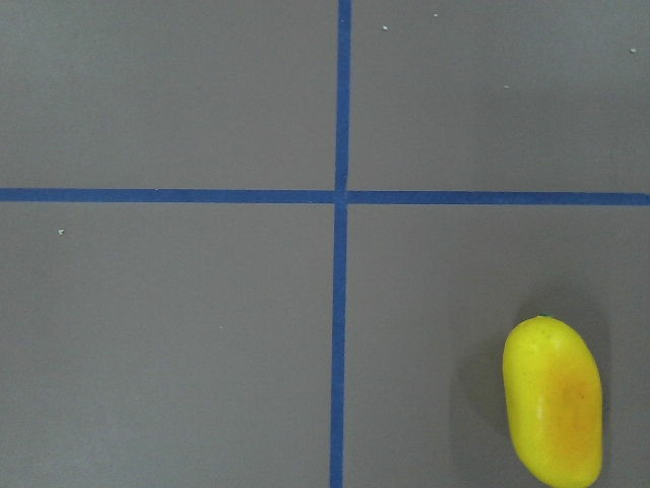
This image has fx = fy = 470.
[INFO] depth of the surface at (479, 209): 14 in.
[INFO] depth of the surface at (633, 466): 14 in.
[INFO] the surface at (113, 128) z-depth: 14 in.
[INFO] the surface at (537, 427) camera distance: 12 in.
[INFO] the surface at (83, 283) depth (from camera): 14 in.
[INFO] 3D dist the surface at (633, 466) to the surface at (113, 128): 19 in.
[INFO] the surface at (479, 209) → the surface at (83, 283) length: 12 in.
